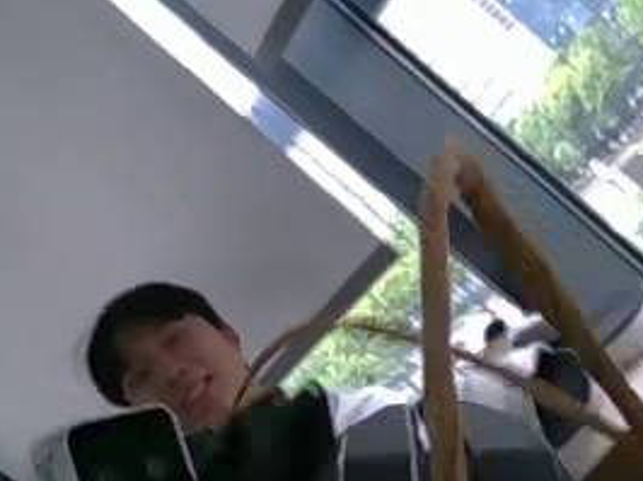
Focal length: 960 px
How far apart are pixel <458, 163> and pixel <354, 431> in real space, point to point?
~5.6 centimetres
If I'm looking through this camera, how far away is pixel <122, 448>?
Roughly 30.7 centimetres from the viewpoint.
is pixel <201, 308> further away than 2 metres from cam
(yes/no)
no
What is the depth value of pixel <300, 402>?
Roughly 24.2 centimetres.
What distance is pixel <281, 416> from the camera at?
It's roughly 24.5 centimetres from the lens.
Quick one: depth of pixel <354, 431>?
I'd say 8.4 centimetres.
